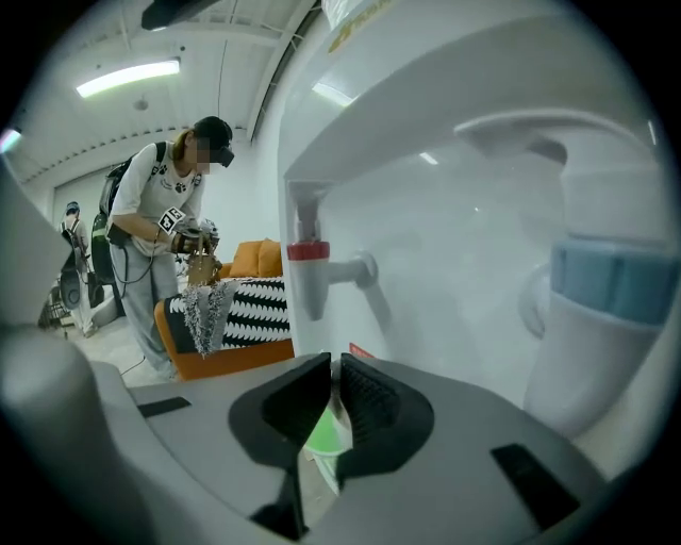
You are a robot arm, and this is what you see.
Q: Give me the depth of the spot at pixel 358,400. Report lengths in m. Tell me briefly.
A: Estimated at 0.080m.
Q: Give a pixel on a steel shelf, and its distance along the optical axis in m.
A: There isn't a steel shelf in this view.
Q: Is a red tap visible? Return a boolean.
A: True
